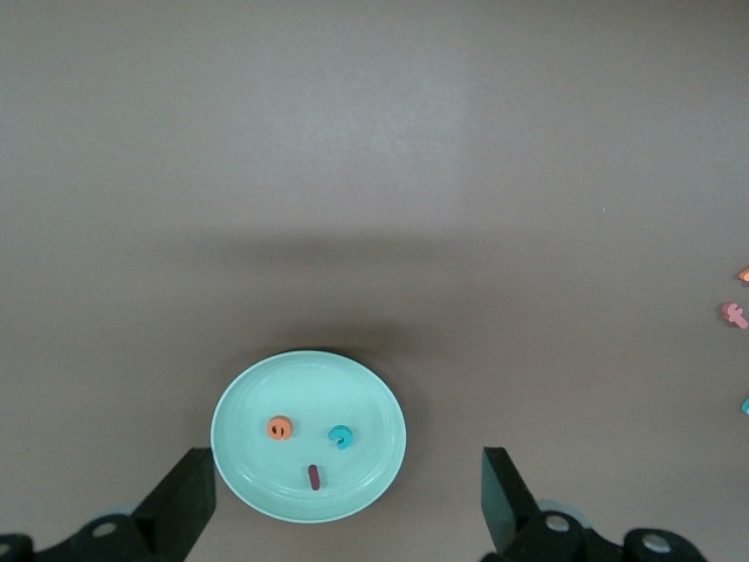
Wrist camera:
Relative to my fingers, the green plate at [252, 470] is on my left.
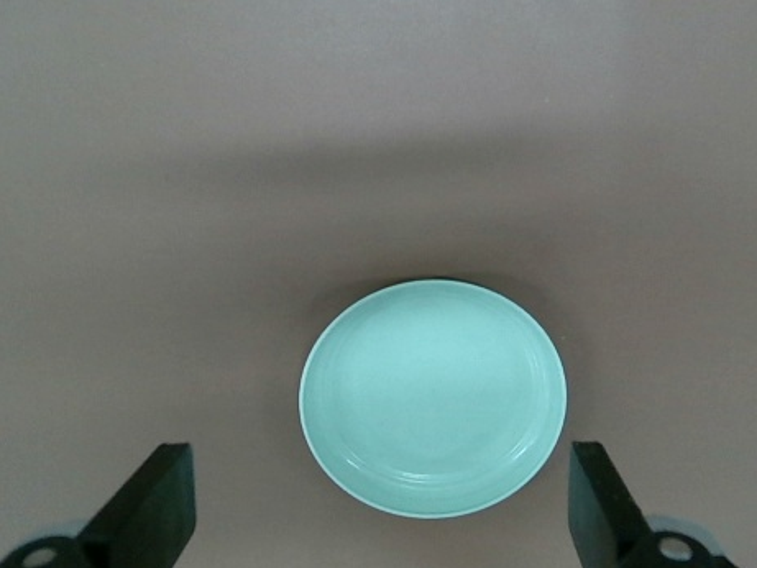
Relative to my fingers, the green plate at [432, 399] is on my right.
